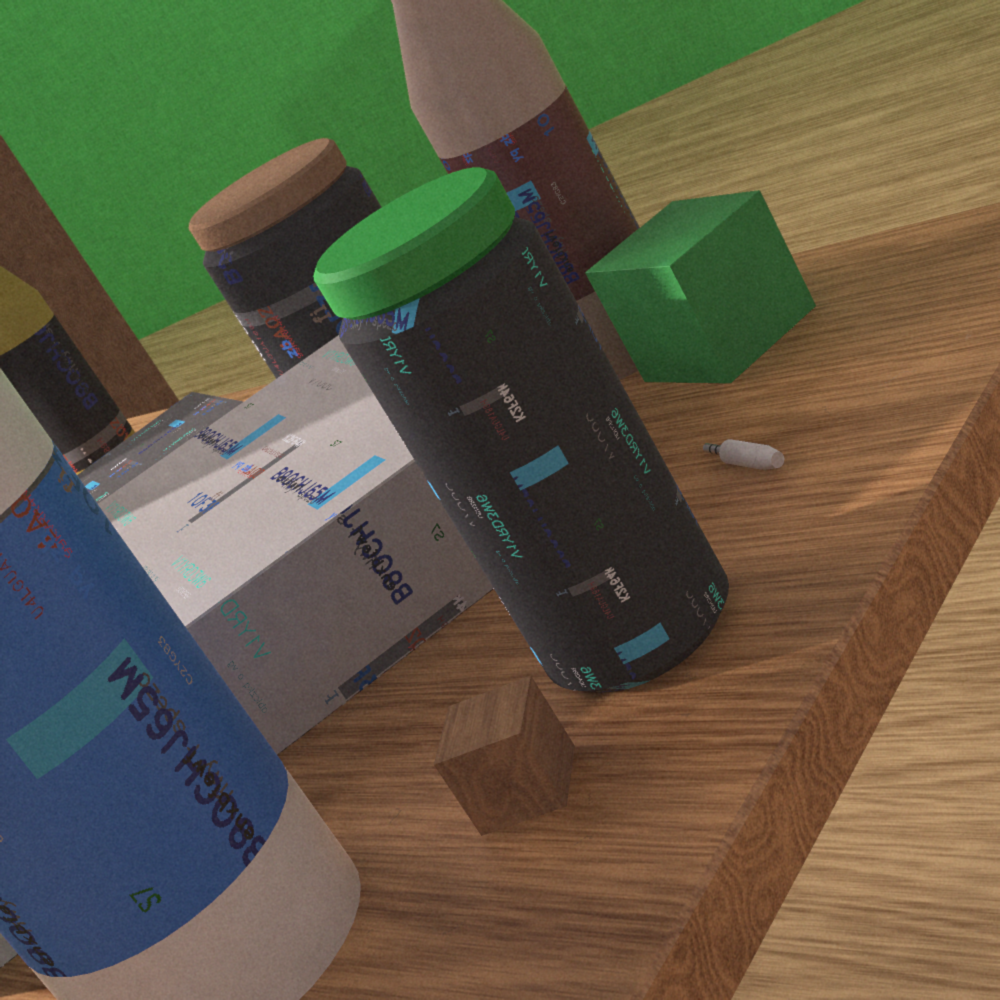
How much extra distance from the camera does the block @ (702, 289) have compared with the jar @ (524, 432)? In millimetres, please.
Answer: 181 mm
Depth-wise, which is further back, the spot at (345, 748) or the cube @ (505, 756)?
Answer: the spot at (345, 748)
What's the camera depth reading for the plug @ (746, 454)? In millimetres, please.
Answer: 580 mm
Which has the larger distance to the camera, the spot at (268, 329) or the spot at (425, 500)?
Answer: the spot at (268, 329)
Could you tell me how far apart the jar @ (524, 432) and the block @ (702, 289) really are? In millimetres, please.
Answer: 204 mm
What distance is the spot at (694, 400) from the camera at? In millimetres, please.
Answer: 659 mm
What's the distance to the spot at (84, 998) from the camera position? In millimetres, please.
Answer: 449 mm
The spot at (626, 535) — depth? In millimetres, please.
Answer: 480 mm
